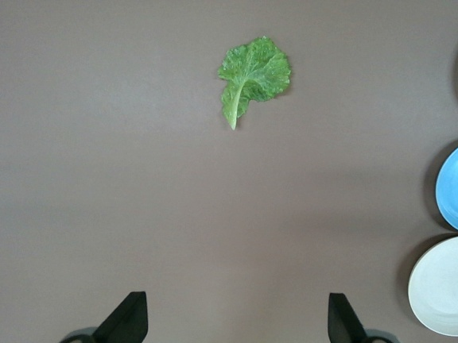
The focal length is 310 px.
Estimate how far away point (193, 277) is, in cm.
66.8
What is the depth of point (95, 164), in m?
0.62
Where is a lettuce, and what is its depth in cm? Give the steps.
Pixel: (255, 67)
Endpoints: (221, 98), (281, 50)
Apparent size = sqrt((281 - 221)^2 + (98 - 50)^2) = 77 px
True size: about 13.9 cm
Depth = focal length * true size / apparent size = 310 * 13.9 / 77 = 56.0 cm
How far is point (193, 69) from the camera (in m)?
0.58
